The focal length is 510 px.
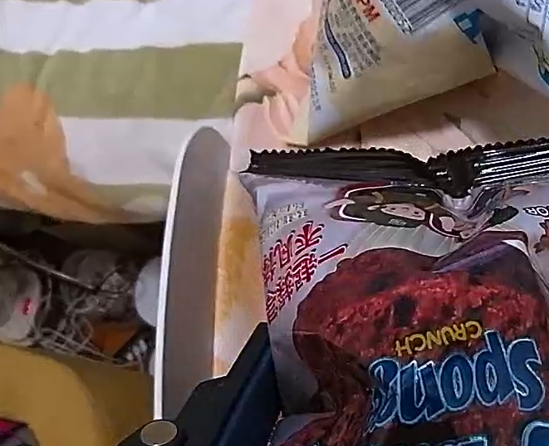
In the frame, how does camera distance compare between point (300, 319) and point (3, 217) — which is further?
point (3, 217)

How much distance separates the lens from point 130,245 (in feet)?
3.024

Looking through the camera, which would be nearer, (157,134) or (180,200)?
(180,200)

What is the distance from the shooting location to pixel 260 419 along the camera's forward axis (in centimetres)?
9.1

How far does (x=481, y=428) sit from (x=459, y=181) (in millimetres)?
56

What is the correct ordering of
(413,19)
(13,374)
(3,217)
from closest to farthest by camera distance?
1. (413,19)
2. (13,374)
3. (3,217)

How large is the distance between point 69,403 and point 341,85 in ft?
1.787

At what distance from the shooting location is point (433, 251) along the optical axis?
89 millimetres

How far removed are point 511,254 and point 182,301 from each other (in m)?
0.085

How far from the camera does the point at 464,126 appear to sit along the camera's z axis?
15.4 cm

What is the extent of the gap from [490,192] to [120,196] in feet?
1.597

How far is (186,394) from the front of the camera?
5.16 inches

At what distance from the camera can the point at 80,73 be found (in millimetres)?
509

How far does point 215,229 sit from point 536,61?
0.332 feet

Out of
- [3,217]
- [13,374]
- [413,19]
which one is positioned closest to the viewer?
[413,19]

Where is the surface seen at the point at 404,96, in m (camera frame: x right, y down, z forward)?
(0.037, -0.037, 0.143)

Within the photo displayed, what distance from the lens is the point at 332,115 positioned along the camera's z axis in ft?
0.519

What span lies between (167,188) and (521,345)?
465 mm

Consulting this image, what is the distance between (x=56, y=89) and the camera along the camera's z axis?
51.6 centimetres

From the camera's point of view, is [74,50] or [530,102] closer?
[530,102]

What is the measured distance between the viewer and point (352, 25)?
132 mm

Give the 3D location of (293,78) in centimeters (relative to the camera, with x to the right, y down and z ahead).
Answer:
(0.5, -5.1, 17.7)

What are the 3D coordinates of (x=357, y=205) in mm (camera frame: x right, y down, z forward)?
(17, -4, 106)
